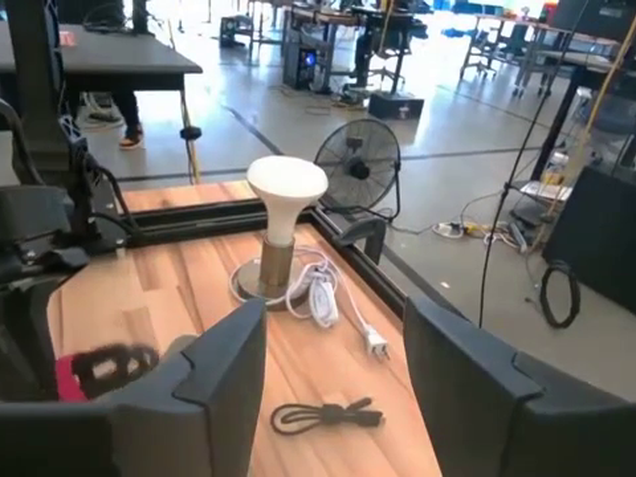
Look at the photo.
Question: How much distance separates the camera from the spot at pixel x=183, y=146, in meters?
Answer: around 3.141 meters

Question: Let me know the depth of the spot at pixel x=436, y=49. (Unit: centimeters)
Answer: around 569.0 centimeters

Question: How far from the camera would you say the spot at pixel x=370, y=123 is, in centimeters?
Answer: around 251.3 centimeters

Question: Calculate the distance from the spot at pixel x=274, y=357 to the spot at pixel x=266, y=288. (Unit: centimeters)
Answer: around 10.2 centimeters

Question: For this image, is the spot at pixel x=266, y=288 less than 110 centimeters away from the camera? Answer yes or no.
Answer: yes

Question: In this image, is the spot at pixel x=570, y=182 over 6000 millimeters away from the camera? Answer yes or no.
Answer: no

